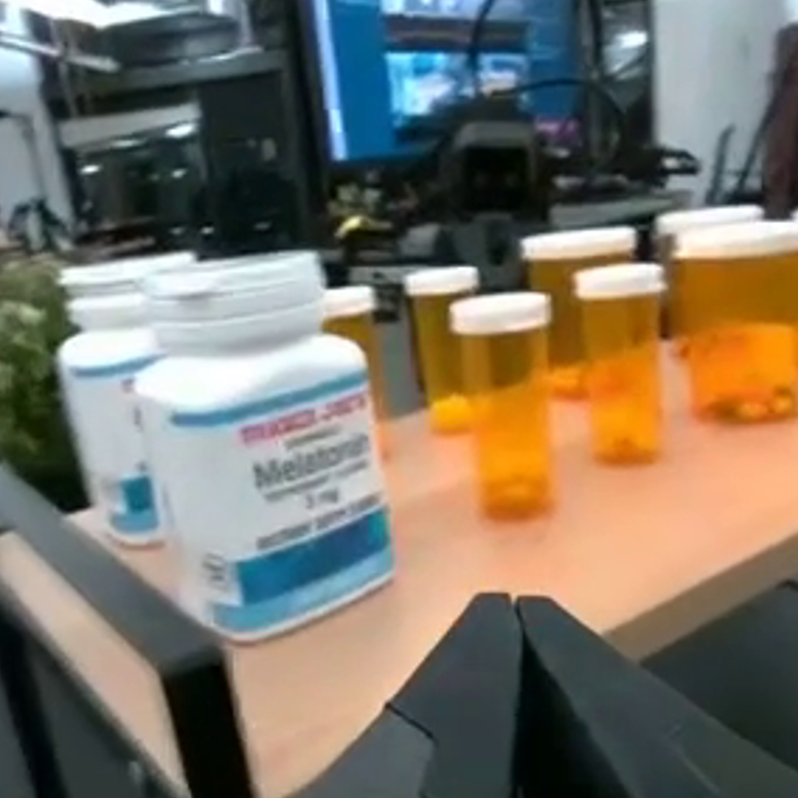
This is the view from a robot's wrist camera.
**In this photo, which edge of the white bottle at <259, 420> faces toward the round white cap at <633, 279>: left or right?**
right

**In a copy of this image mirrored top-to-bottom, is the white bottle at <259, 420> to the right or left of the round white cap at <633, 279>?**
left

